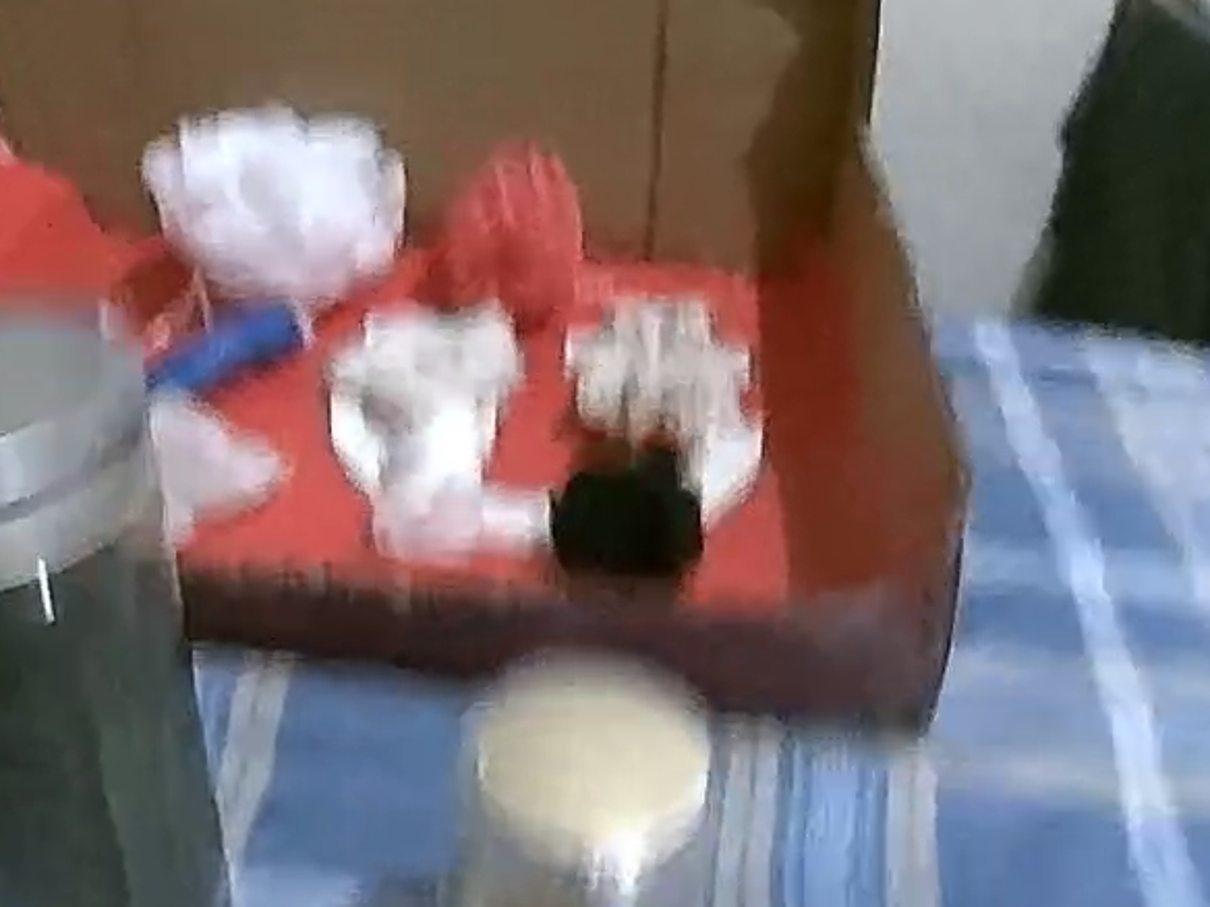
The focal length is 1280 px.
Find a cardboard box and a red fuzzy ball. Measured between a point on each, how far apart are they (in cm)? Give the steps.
Cardboard box: pixel (699, 88), depth ≈ 45.0 cm
Red fuzzy ball: pixel (514, 237), depth ≈ 42.3 cm
Offset across the image ≈ 10.0 cm
Depth offset = 45.0 − 42.3 = 2.7 cm
Distance = √(offset across the image² + depth offset²) = √(10.0² + 2.7²) = 10.4 cm
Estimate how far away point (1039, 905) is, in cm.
25.4
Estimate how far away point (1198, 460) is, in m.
0.40
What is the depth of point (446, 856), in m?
0.27
